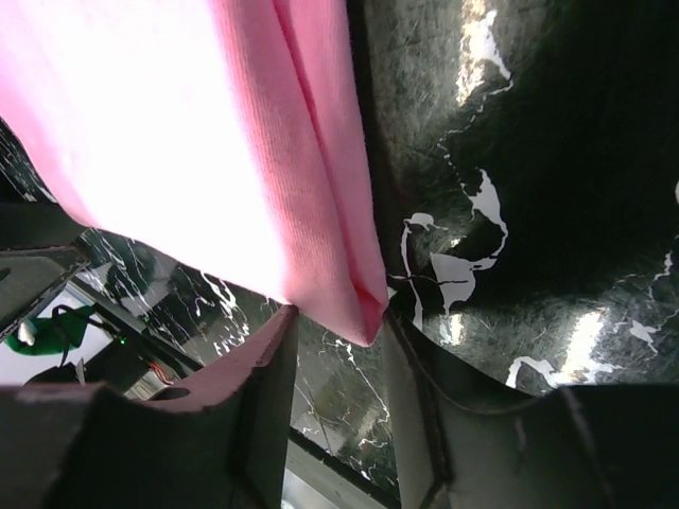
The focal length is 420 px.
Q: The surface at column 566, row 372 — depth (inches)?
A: 4.6
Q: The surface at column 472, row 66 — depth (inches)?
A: 3.1
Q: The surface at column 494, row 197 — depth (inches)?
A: 3.7
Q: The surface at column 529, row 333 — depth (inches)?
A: 4.5
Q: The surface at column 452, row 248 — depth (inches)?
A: 4.4
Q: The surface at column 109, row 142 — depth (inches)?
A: 6.3
